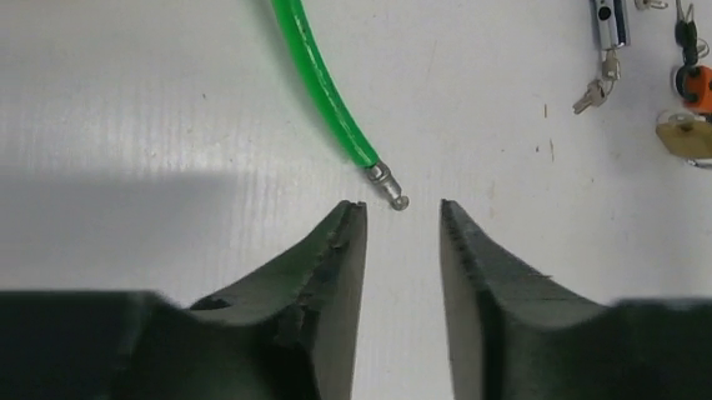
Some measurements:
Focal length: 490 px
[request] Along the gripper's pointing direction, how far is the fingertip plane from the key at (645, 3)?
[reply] 29.1cm forward.
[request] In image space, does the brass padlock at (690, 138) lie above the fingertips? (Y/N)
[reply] Y.
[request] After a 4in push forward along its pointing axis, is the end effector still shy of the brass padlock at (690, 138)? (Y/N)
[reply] Y
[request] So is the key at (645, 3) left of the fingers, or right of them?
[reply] Right, I think.
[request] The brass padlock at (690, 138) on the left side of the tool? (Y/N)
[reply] N
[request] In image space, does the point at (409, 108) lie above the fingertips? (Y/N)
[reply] Y.
